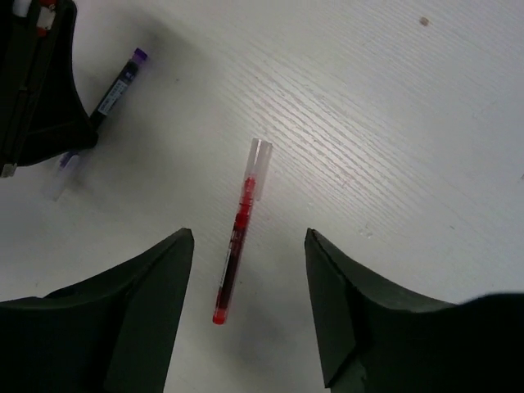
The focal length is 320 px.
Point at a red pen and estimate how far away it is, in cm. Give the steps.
Position in the image: (255, 173)
Opposite edges: (219, 324), (263, 141)
Size in pixels = √((263 - 219)² + (324 - 141)²) = 188 px
Physical size ≈ 14.2 cm
Distance from the camera = focal length × physical size / size in pixels = 320 × 14.2 / 188 = 24.2 cm
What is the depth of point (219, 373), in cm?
24.9
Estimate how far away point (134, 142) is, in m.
0.26
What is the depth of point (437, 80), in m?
0.23
